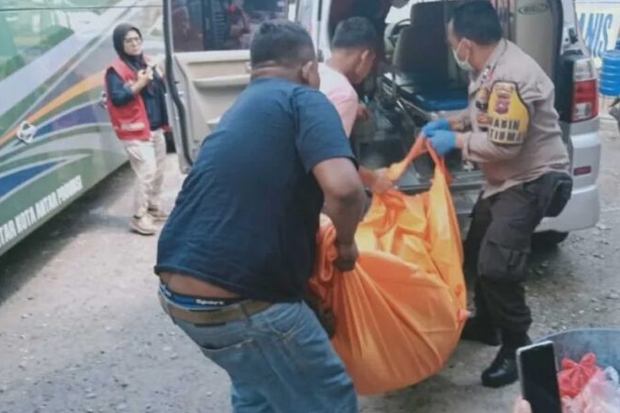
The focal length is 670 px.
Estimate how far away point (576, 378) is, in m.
2.018
